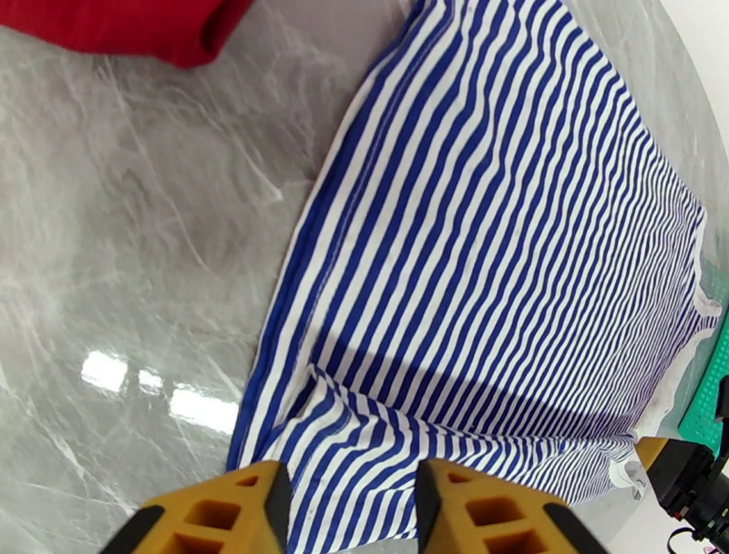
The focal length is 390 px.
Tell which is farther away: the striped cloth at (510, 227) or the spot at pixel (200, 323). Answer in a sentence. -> Of the striped cloth at (510, 227) and the spot at pixel (200, 323), the more distant from the viewpoint is the striped cloth at (510, 227).
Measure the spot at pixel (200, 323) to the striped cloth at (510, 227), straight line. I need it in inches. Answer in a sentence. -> distance from the spot at pixel (200, 323) to the striped cloth at (510, 227) is roughly 5.5 in
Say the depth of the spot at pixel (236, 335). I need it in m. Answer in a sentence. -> The distance from the camera to the spot at pixel (236, 335) is 0.139 m.
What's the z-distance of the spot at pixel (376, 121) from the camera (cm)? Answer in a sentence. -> Measured from the camera, the spot at pixel (376, 121) is 13.2 cm away.
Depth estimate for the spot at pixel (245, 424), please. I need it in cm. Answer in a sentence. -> From the lens, the spot at pixel (245, 424) is about 15.0 cm away.
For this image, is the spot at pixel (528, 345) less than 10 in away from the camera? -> yes
